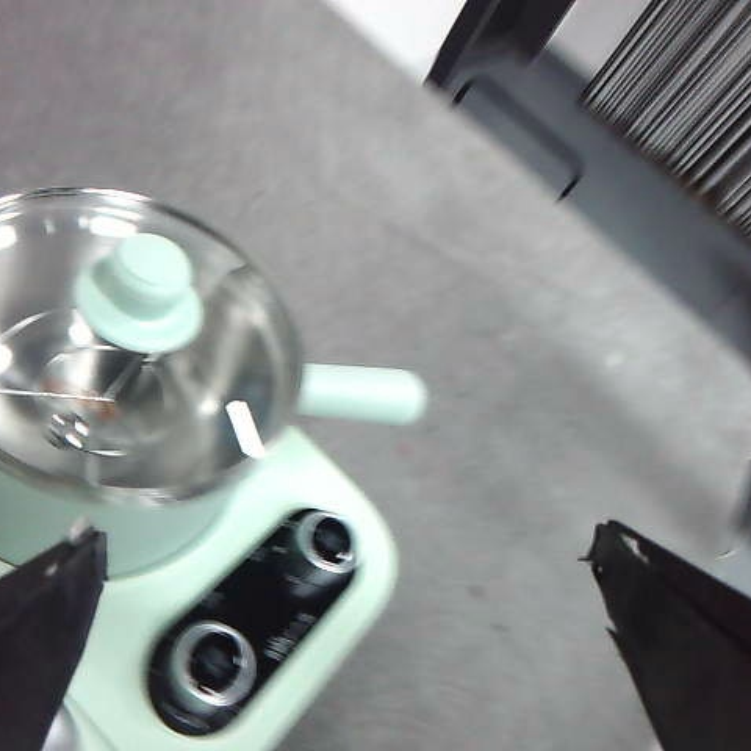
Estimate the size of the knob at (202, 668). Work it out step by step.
Physical size ≈ 3.6 cm
Edges: (169, 668), (255, 668)
Apparent size = 255 - 169 = 86 px
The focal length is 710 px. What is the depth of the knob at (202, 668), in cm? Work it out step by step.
Depth = focal length · physical size / apparent size = 710 · 3.6 / 86 = 29.7 cm
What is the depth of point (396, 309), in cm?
61.1
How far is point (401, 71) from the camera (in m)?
0.87
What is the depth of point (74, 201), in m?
0.33
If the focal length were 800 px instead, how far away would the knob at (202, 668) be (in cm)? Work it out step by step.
Depth = focal length · physical size / apparent size = 800 · 3.6 / 86 = 33.5 cm
